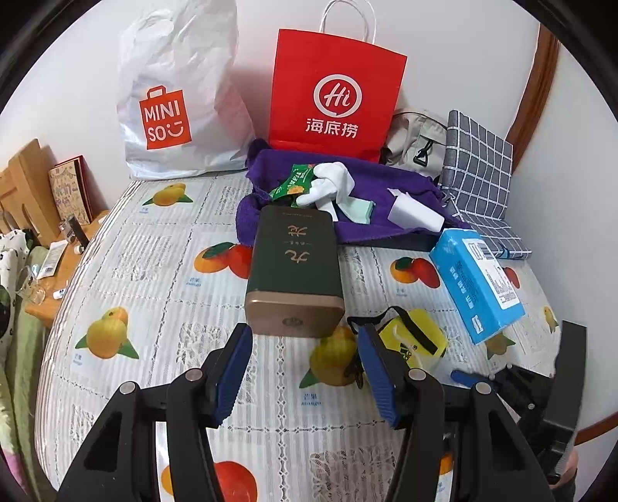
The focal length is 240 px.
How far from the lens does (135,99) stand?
0.728ft

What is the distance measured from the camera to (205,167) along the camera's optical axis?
34.9cm

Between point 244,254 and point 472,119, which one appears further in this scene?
point 472,119

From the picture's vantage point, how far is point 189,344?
0.199 metres

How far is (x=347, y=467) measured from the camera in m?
0.148

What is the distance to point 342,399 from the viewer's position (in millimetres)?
190

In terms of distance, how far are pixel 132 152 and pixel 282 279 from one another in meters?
0.371

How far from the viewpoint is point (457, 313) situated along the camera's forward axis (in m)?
0.272

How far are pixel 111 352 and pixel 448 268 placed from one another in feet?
1.385

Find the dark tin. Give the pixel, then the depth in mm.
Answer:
(296, 270), 196 mm

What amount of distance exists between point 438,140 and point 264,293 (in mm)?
471

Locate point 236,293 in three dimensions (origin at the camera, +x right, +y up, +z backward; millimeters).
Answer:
(-73, -27, -244)

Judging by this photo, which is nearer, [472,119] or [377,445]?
[377,445]

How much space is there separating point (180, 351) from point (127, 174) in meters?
0.576

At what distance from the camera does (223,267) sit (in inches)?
10.38

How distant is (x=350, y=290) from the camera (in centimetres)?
27.2

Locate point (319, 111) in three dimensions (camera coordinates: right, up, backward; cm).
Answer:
(2.5, 27.7, -35.5)

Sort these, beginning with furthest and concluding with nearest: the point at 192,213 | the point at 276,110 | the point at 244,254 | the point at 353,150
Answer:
the point at 353,150 → the point at 276,110 → the point at 192,213 → the point at 244,254
